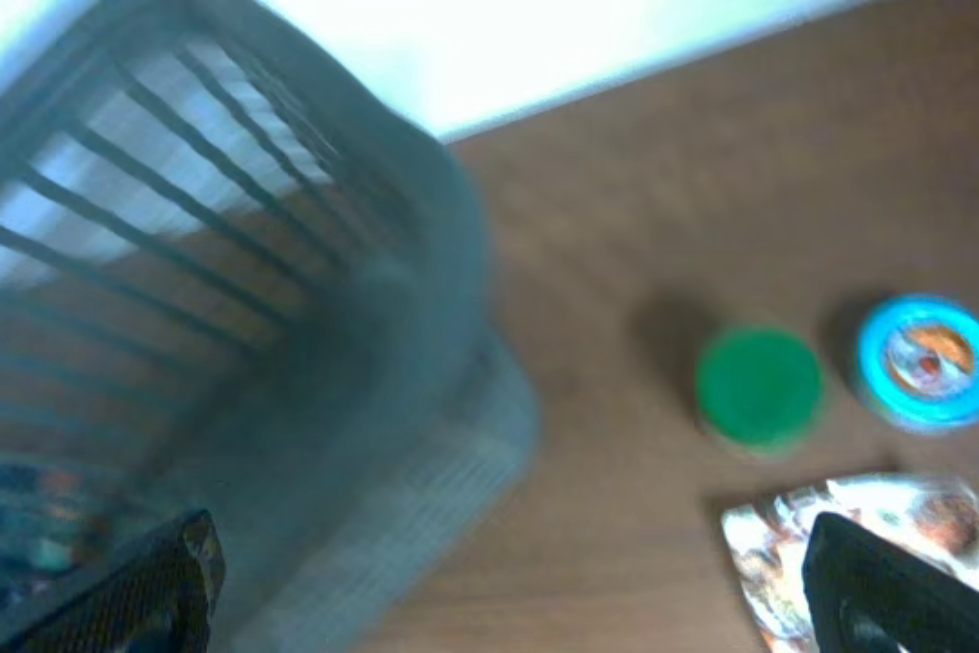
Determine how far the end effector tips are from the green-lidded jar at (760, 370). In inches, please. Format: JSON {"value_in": 11}
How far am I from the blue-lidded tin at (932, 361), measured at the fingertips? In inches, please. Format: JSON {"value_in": 14}
